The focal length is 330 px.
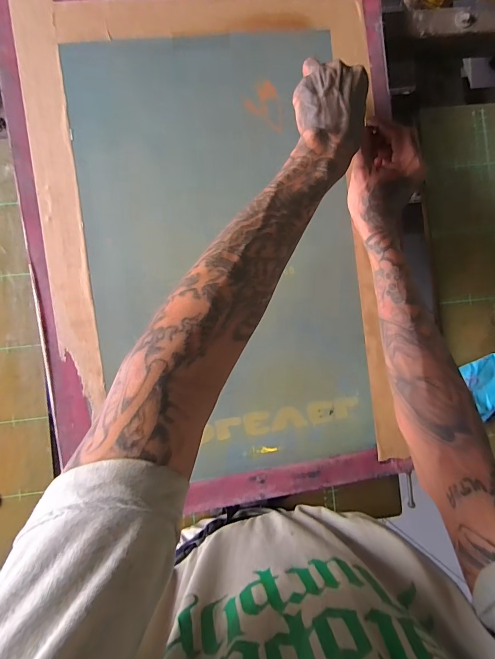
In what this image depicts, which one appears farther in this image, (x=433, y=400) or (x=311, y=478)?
(x=311, y=478)

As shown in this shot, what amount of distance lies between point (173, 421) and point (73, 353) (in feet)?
0.957

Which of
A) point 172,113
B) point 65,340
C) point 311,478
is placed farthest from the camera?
point 311,478

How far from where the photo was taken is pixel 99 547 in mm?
163

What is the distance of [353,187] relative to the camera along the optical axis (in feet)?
1.233

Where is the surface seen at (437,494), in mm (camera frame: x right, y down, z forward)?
(177, 148, 328)

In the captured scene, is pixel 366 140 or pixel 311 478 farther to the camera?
pixel 311 478

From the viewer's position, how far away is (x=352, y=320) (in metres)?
0.441

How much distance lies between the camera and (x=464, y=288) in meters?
0.484

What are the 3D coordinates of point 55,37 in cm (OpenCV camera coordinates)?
(-22.4, -34.4, 35.5)

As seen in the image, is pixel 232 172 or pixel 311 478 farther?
pixel 311 478

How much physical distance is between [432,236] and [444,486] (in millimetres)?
344

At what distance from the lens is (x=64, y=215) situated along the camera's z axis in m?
0.400

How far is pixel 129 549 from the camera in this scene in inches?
6.54

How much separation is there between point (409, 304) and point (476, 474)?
16.5cm

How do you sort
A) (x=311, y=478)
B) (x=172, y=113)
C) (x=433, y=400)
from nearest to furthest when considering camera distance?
(x=433, y=400) < (x=172, y=113) < (x=311, y=478)

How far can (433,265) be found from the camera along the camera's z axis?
487 millimetres

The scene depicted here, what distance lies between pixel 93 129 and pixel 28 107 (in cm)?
7.7

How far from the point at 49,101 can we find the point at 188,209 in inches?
7.91

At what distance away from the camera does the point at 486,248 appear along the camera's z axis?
0.472 metres

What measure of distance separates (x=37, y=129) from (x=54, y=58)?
0.282 feet

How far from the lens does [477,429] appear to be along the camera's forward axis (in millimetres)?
324

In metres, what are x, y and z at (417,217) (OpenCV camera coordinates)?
(0.266, -0.178, 0.488)
